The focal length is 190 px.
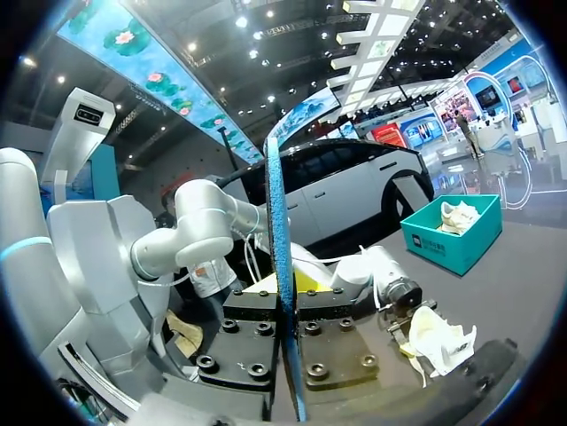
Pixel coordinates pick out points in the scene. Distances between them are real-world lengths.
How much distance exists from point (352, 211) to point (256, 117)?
5.113 metres

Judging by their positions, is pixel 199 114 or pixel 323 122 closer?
pixel 199 114

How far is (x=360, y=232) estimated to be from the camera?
2640 mm

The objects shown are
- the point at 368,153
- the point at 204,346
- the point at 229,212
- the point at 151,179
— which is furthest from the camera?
the point at 151,179

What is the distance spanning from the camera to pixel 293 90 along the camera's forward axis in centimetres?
568.7

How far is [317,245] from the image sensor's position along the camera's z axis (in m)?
2.696

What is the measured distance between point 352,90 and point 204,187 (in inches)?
294.35

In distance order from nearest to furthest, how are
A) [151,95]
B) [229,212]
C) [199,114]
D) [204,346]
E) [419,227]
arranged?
[229,212]
[419,227]
[204,346]
[151,95]
[199,114]

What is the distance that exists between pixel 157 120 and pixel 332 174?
5.329 meters

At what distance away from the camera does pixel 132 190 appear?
203.07 inches

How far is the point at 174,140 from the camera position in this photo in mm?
5424

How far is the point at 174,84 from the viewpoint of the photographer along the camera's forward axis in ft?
11.653

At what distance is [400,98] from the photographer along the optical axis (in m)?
5.912

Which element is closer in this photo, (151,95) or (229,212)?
(229,212)

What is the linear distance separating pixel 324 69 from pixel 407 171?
4.893m

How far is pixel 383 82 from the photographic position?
5704 mm

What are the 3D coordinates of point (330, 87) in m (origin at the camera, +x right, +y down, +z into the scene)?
(1.563, -4.206, 5.698)

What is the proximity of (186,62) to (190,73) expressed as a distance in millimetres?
348

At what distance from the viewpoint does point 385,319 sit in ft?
1.345

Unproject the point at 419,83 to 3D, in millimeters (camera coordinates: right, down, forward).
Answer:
(5642, -5145, 5273)

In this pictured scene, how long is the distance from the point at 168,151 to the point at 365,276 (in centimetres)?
700.3

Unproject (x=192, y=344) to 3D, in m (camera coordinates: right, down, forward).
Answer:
(-0.606, 0.897, 0.837)

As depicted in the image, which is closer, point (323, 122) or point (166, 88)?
point (166, 88)
